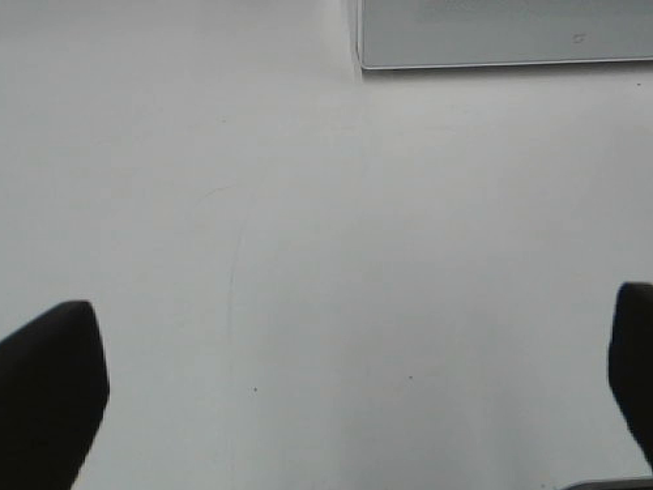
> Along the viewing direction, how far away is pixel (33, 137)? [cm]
approx. 51.4 cm
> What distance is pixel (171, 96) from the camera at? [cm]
approx. 53.7 cm
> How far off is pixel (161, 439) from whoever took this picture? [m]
approx. 0.376 m
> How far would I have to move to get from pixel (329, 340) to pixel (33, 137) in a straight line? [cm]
approx. 29.2 cm
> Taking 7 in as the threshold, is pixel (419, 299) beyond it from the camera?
yes
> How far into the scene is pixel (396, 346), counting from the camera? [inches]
approx. 15.8 in
